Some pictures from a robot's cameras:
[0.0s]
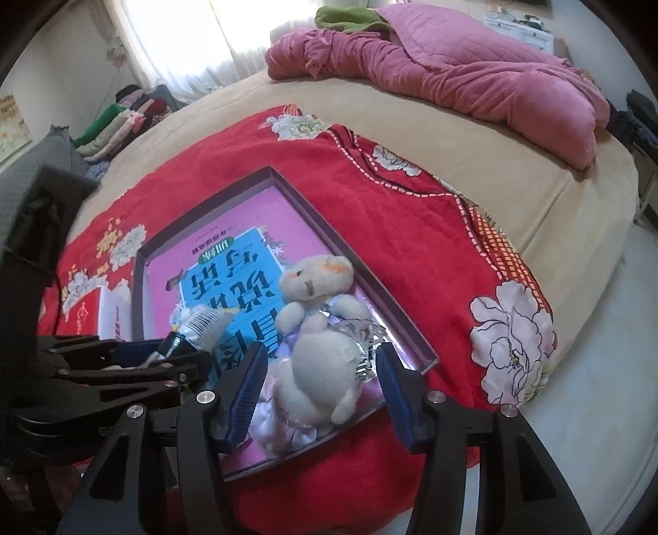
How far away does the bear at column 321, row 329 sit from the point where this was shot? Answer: 13.5 cm
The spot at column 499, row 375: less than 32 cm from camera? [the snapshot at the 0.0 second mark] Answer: yes
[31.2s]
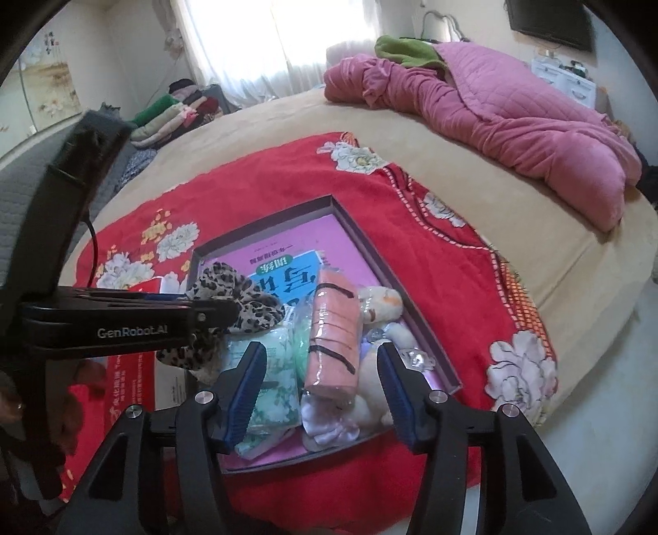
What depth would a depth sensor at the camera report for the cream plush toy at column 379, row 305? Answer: 21.2 cm
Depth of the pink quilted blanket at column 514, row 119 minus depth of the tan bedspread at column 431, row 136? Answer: -21.2 cm
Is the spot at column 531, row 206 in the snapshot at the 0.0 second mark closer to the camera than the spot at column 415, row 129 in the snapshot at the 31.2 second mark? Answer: yes
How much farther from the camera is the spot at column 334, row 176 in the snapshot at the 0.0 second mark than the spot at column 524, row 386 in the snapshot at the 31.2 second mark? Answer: 13.0 cm
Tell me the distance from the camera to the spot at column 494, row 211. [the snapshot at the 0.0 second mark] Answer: 22.7 cm
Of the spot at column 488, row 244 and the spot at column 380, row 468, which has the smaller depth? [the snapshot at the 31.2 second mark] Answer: the spot at column 380, row 468
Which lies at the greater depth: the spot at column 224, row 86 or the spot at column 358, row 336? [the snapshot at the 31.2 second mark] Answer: the spot at column 224, row 86
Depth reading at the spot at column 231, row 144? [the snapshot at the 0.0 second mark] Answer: 43.5 cm
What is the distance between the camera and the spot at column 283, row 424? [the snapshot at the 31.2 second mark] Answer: 16.0 cm
